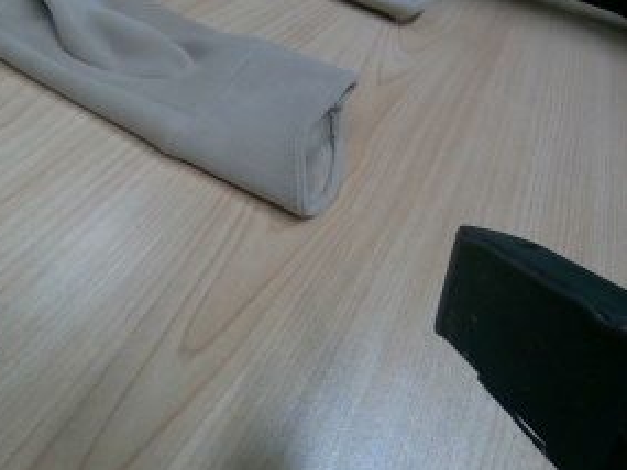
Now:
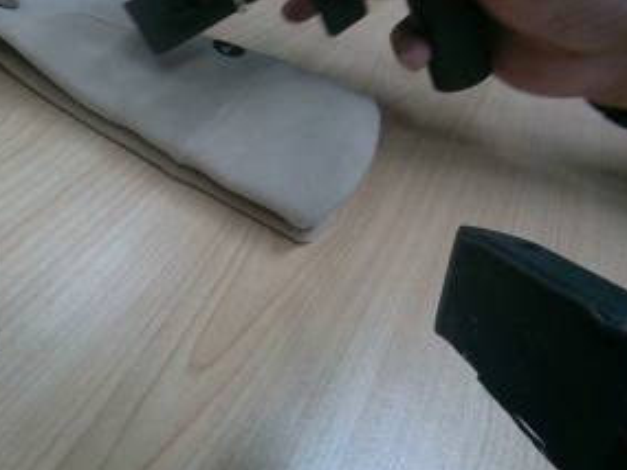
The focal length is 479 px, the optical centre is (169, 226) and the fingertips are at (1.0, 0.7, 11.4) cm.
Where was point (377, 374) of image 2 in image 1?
[379, 357]
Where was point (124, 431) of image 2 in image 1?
[110, 419]
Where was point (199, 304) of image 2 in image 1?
[191, 284]
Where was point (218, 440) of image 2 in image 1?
[211, 428]
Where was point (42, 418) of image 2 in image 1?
[23, 405]
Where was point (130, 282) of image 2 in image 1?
[119, 261]
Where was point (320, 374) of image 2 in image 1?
[319, 357]
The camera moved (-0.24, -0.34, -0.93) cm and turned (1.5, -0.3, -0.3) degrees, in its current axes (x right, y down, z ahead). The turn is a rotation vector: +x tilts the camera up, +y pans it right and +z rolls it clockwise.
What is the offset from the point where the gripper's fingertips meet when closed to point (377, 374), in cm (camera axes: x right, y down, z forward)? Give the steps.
Match in image 1: (379, 357)
Lens distortion: small
Without the rotation = (379, 357) rotated by (-1.5, 0.3, 0.3) degrees = (383, 372)
Shift in x = 383 − 377 = 6 px, too small to triangulate
Depth ≈ 14.8 cm
Right of the camera = (x − centre x) × depth / focal length = (377 − 169) × 14.8 / 479 = 6.4 cm
Down from the camera = (y − centre y) × depth / focal length = (374 − 226) × 14.8 / 479 = 4.6 cm
Offset = (right, down, depth) − fingertips = (6.4, 4.6, 14.8) − (1.0, 0.7, 11.4) = (5.4, 3.9, 3.4) cm
Between the fingers? no
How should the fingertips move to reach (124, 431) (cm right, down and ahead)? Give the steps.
Match in image 1: (110, 419)
Lens distortion: small
Without the rotation = (110, 419) rotated by (-1.5, 0.3, 0.3) degrees = (111, 433)
Shift in x = 111 − 124 = -13 px
Pixels from centre = 111 − 169 = -58 px
Depth = (focal length × move right − pixels from centre × move ahead) / shift = (479 × (-0.24) − (-58) × (-0.93)) / (-13) = (-114.96 − 53.94) / (-13) = -168.9 / (-13) = 13.0 cm
Right of the camera = (x − centre x) × depth / focal length = (124 − 169) × 13.0 / 479 = -1.2 cm
Down from the camera = (y − centre y) × depth / focal length = (431 − 226) × 13.0 / 479 = 5.6 cm
Offset = (right, down, depth) − fingertips = (-1.2, 5.6, 13.0) − (1.0, 0.7, 11.4) = (-2.2, 4.9, 1.6) cm
Between the fingers? no
